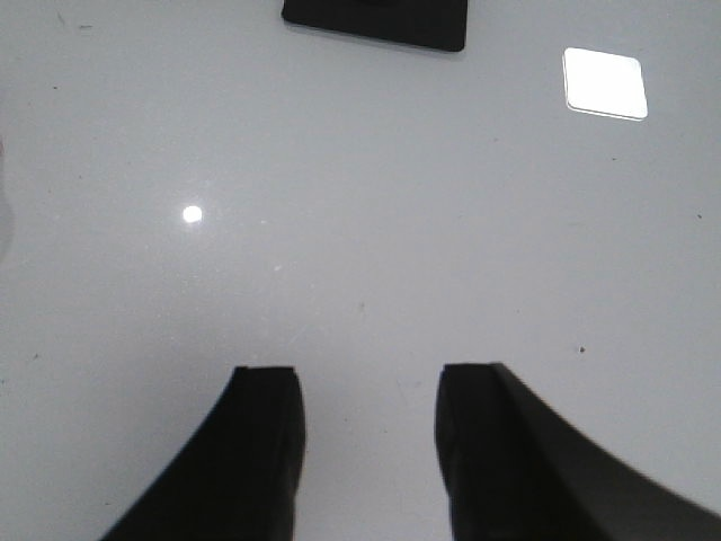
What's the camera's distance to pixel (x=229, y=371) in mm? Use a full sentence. The range from the camera to pixel (x=229, y=371) is 342 mm.
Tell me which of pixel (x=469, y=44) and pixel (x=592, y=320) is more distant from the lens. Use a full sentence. When pixel (x=469, y=44) and pixel (x=592, y=320) are compared by camera distance, the farther is pixel (x=469, y=44).
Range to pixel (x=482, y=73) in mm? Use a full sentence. The estimated depth of pixel (x=482, y=73) from the camera is 485 mm.
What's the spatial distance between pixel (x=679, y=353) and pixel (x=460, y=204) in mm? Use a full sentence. The vector from pixel (x=679, y=353) to pixel (x=460, y=204) has a length of 180 mm.
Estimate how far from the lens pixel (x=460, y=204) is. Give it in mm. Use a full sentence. The camera's distance to pixel (x=460, y=204) comes out to 419 mm.
